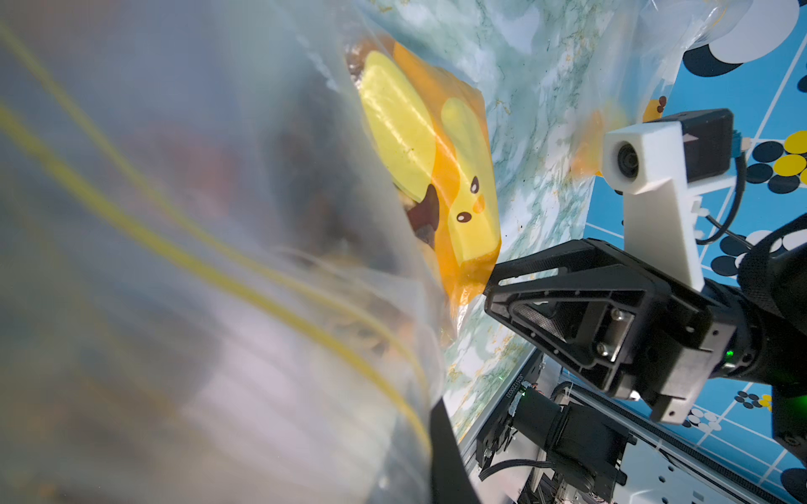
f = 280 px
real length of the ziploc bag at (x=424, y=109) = 11.9 cm.
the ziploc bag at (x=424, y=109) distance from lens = 11.0 cm.
